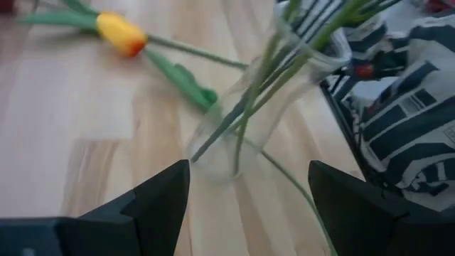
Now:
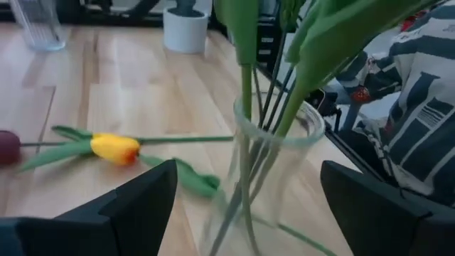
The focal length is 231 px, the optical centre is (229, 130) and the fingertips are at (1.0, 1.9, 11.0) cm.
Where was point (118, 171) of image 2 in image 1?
[119, 59]
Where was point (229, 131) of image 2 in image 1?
[237, 57]
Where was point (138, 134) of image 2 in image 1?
[145, 29]
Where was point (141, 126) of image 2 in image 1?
[149, 22]
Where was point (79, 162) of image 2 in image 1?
[78, 38]
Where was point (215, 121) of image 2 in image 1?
[224, 43]
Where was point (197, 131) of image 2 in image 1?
[206, 48]
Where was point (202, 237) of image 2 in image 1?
[191, 140]
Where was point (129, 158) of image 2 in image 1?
[135, 50]
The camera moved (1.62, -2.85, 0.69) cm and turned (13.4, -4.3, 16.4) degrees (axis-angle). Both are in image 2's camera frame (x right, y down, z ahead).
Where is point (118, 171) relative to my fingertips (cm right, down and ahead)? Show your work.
In image 1: (119, 59)
Lens distortion: small
Corrected for the turn = (119, 59) rotated by (-13.4, 4.3, -16.4) degrees = (135, 145)
Disparity in y = 145 − 171 = -26 px
Pixels from centre = 145 − 130 = 15 px
Depth = (focal length × move down − pixels from centre × move ahead) ÷ disparity = (231 × (-2.85) − 15 × 0.69) ÷ (-26) = (-658.35 − 10.35) ÷ (-26) = -668.7 ÷ (-26) = 25.7 cm
Right of the camera ≈ -12.5 cm
Down from the camera ≈ 4.6 cm
From the fingertips = (right, down, depth) − fingertips = (-12.5, 4.6, 25.7) − (1.0, 1.9, 11.0) = (-13.5, 2.7, 14.7) cm
Would the fingertips close on that exact spot? no
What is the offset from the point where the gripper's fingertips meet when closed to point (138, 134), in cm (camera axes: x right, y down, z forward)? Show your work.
In image 1: (145, 29)
Lens distortion: small
Corrected for the turn = (145, 29) rotated by (-13.4, 4.3, -16.4) degrees = (153, 112)
Disparity in y = 112 − 134 = -22 px
Pixels from centre = 112 − 130 = -18 px
Depth = (focal length × move down − pixels from centre × move ahead) ÷ disparity = (231 × (-2.85) − (-18) × 0.69) ÷ (-22) = (-658.35 − (-12.42)) ÷ (-22) = -645.93 ÷ (-22) = 29.4 cm
Right of the camera = (x − centre x) × depth ÷ focal length = (138 − 229) × 29.4 ÷ 231 = -11.6 cm
Down from the camera = (y − centre y) × depth ÷ focal length = (134 − 130) × 29.4 ÷ 231 = 0.5 cm
From the fingertips = (right, down, depth) − fingertips = (-11.6, 0.5, 29.4) − (1.0, 1.9, 11.0) = (-12.6, -1.4, 18.4) cm
Would the fingertips close on that exact spot? no
